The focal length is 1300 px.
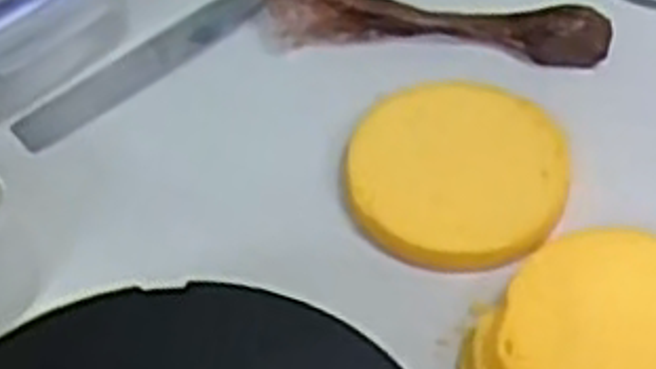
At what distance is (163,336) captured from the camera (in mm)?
634

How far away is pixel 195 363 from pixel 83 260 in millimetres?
257

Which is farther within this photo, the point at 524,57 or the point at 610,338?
the point at 524,57

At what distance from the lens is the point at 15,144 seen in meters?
0.874

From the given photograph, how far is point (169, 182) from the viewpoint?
89.3 centimetres

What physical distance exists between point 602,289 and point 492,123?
0.465 feet

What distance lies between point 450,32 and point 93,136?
0.255 m

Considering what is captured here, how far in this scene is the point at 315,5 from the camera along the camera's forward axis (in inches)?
35.56

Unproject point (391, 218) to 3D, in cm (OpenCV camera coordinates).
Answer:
(3.9, 2.1, 80.2)

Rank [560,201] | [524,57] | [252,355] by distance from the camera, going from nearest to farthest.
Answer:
1. [252,355]
2. [560,201]
3. [524,57]

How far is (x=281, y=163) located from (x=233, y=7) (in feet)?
0.385

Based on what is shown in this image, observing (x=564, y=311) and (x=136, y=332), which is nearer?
(x=136, y=332)

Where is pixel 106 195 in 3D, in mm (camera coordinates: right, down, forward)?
(-149, 7, 882)

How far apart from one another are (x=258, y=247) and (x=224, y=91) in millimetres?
118

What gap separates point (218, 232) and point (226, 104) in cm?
9.6

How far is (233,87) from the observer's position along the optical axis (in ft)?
3.016

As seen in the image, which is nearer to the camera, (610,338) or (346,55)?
(610,338)

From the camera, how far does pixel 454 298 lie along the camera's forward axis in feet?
2.614

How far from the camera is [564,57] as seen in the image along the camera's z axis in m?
0.895

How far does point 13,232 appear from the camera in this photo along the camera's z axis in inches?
30.41

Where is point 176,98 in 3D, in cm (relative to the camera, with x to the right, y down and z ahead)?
(-10.6, -6.0, 91.6)

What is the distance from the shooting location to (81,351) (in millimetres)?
629

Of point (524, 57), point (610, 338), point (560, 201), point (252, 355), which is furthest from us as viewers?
point (524, 57)
